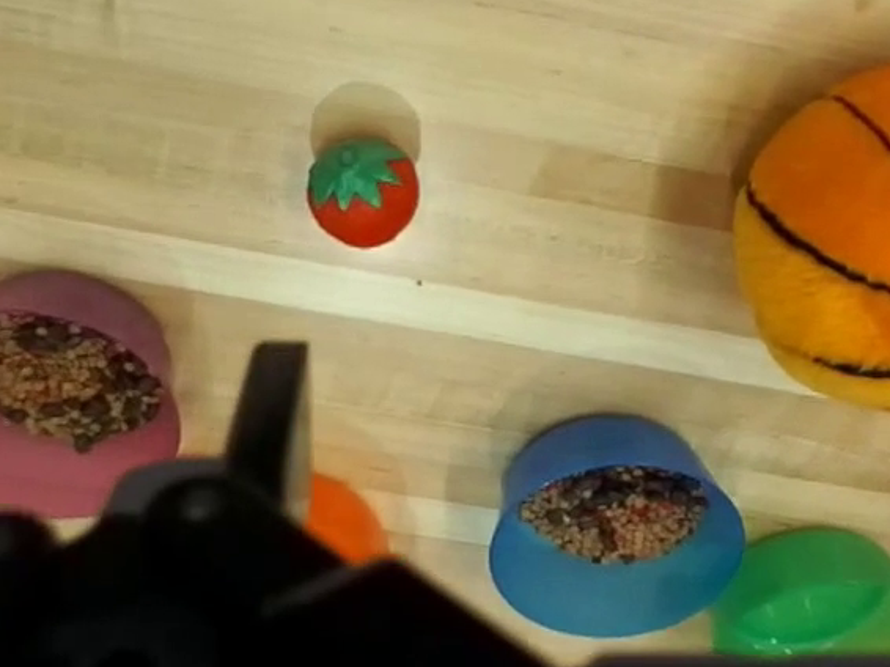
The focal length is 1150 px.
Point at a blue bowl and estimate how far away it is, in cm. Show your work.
Location: (599, 600)
Edge pixels: (497, 526), (742, 526)
Span in the image = 742 - 497 = 245 px
Physical span ≈ 12.0 cm
Depth = focal length × physical span / span in the image = 1150 × 12.0 / 245 = 56.3 cm
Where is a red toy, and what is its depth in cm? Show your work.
Location: (362, 172)
Edge pixels: (311, 205), (417, 181)
Span in the image = √((417 - 311)² + (205 - 181)²) = 109 px
Physical span ≈ 4.2 cm
Depth = focal length × physical span / span in the image = 1150 × 4.2 / 109 = 44.3 cm
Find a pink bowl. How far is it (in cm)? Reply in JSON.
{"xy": [19, 471], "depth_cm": 54.2}
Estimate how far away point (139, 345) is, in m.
0.496
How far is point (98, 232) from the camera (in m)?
0.495
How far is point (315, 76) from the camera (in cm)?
45.4
